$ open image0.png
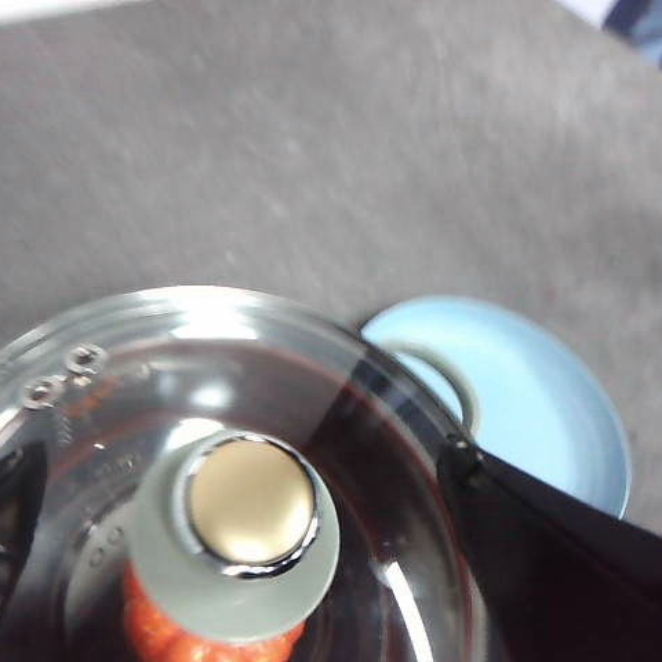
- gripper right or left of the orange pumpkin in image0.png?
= right
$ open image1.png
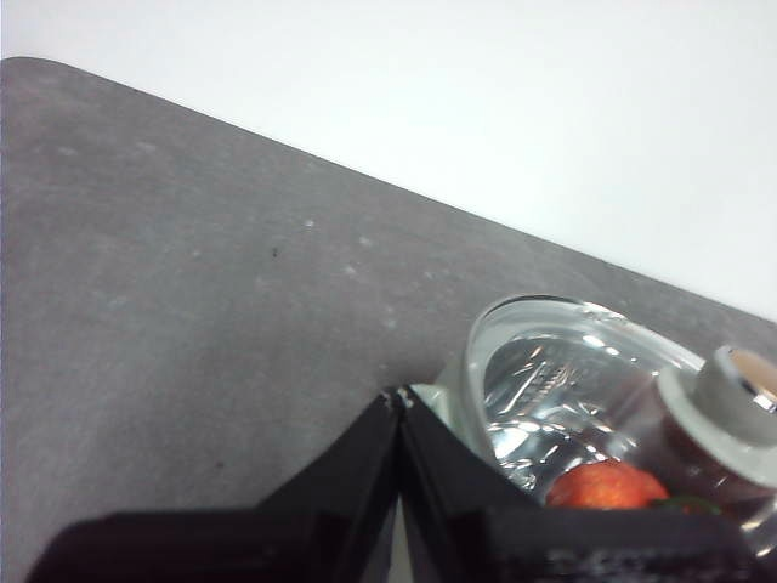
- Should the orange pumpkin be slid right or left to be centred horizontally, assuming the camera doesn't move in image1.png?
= left
